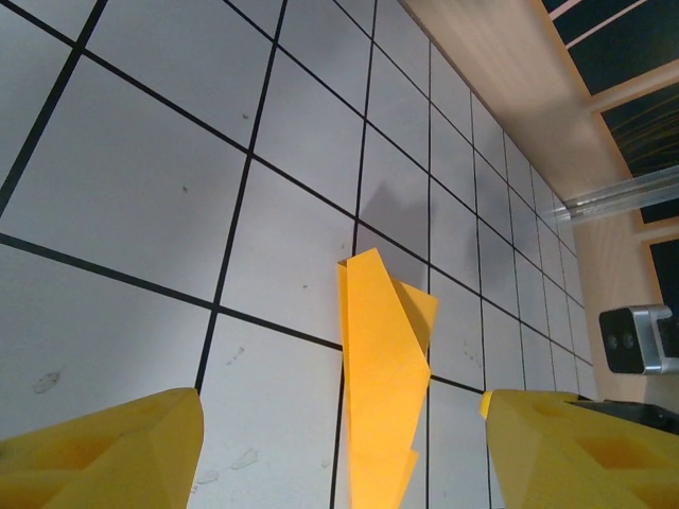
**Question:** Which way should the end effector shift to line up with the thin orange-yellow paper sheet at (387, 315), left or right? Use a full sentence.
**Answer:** Relative to the end effector, the thin orange-yellow paper sheet at (387, 315) falls on the right.

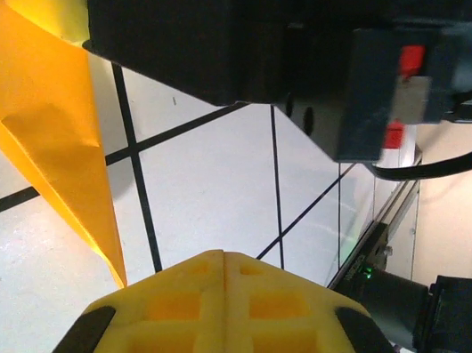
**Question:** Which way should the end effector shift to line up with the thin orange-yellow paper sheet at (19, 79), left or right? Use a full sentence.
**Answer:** Relative to the end effector, the thin orange-yellow paper sheet at (19, 79) falls on the left.

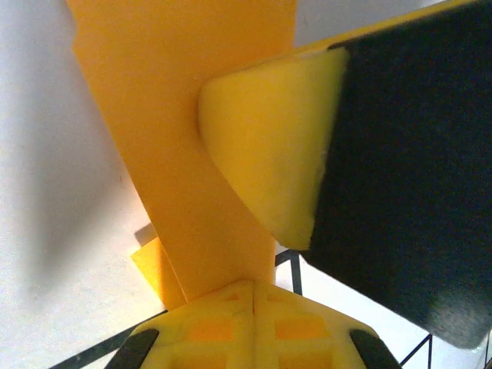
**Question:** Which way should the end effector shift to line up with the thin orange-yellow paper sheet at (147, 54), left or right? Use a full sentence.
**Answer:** Relative to the end effector, the thin orange-yellow paper sheet at (147, 54) falls on the left.

